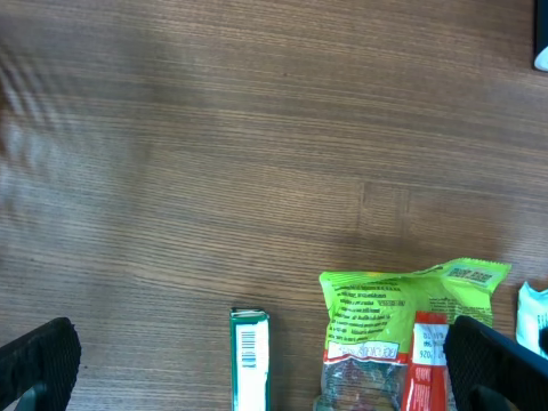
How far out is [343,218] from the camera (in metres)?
0.283

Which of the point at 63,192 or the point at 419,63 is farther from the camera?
the point at 419,63

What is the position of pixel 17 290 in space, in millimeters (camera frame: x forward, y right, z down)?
(248, -176, 58)

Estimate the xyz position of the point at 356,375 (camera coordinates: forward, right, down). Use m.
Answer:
(0.247, 0.055, 0.113)

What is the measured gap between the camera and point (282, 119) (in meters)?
0.287

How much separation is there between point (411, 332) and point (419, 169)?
0.127 metres

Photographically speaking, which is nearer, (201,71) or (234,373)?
(234,373)

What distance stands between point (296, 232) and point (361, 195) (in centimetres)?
5.8

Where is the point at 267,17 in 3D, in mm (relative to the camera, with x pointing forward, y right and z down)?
(297, -5, -151)

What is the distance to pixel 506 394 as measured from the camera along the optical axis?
0.075m

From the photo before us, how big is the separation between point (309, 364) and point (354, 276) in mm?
76

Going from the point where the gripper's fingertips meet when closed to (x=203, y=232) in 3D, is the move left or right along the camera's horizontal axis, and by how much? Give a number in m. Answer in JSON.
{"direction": "left", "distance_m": 0.048}

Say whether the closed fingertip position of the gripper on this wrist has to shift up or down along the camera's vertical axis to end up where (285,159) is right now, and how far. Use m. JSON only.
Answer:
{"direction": "up", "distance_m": 0.069}

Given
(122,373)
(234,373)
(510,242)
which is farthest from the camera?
(510,242)

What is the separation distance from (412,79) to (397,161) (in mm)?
71

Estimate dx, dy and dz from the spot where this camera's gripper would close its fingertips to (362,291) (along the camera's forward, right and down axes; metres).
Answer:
(0.146, 0.060, 0.022)

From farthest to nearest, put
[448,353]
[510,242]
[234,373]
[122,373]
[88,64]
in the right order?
[510,242] > [88,64] > [122,373] > [234,373] > [448,353]

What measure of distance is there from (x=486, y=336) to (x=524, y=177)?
0.282 m

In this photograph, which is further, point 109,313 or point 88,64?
point 88,64

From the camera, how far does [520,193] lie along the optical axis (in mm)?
305

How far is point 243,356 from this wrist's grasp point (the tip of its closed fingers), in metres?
0.147

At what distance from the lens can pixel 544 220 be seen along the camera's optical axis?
0.304 metres

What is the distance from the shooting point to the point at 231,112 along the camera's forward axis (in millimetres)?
283

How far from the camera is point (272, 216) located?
27.7cm

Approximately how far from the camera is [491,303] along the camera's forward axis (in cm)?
29.0

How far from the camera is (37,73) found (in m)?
0.268

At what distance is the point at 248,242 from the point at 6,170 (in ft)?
0.591
